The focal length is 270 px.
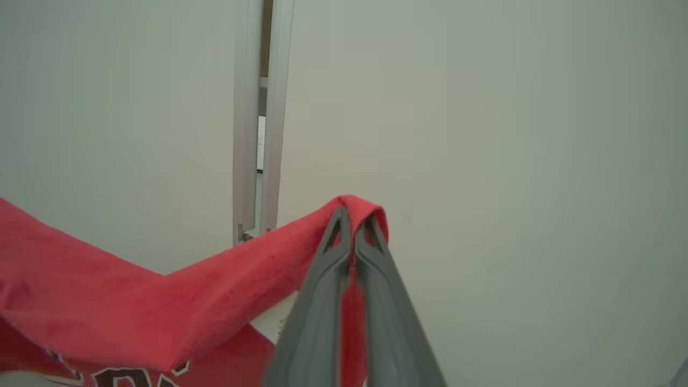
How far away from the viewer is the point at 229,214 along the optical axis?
0.488 metres

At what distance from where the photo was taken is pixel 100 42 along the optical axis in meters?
0.418

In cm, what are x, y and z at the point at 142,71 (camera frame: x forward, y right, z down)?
(42.9, -34.0, -20.1)

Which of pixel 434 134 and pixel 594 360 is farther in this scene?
pixel 594 360

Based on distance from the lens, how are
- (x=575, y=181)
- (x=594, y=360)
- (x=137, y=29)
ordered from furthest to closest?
(x=594, y=360), (x=575, y=181), (x=137, y=29)

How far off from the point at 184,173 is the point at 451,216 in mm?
491

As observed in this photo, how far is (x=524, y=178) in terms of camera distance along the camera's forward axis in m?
0.474

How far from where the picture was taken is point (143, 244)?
0.506 m

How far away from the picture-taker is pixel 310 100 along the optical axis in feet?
1.456

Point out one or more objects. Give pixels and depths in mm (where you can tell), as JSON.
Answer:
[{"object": "pale post", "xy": [245, 107], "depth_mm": 446}, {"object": "garment", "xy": [135, 306]}]

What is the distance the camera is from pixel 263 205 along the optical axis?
48.2 centimetres

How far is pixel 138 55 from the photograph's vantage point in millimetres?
424

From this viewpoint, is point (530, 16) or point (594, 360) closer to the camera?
point (530, 16)

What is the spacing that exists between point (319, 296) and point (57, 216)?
2.328 feet

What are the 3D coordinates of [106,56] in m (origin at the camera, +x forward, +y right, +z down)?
(0.423, -0.402, -0.227)

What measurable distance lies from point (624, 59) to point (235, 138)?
2.250ft

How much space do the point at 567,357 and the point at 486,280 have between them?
297 millimetres

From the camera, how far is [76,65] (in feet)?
1.398
